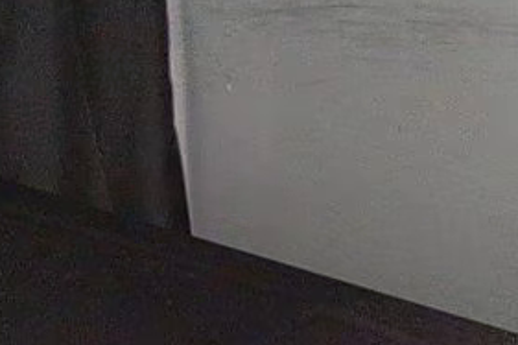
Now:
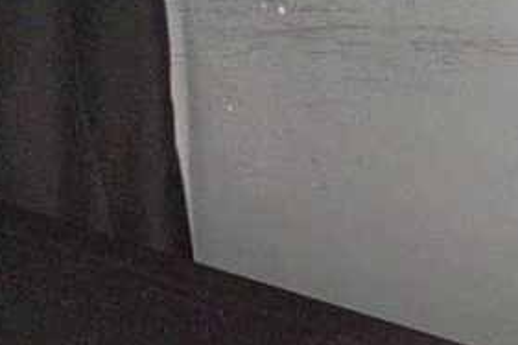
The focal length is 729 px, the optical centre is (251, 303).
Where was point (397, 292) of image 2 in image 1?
[393, 269]
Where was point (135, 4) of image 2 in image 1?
out of view
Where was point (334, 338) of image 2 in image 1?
[332, 308]
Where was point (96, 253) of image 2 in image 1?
[99, 228]
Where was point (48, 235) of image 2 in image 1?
[51, 210]
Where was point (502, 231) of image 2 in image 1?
[496, 209]
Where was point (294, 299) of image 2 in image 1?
[292, 272]
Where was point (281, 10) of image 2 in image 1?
out of view
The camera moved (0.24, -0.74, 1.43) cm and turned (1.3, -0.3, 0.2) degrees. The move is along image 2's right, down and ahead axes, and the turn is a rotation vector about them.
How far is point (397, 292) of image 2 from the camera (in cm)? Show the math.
Match in image 1: (393, 269)
Lens distortion: small
Without the rotation = (393, 269) rotated by (-1.3, 0.3, -0.2) degrees = (397, 285)
Parallax in y = 285 - 292 = -7 px, too small to triangulate
Estimated depth ≈ 81.5 cm
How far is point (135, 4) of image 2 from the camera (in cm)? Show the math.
Match in image 1: out of view, so can't triangulate
Estimated depth ≈ 87.2 cm
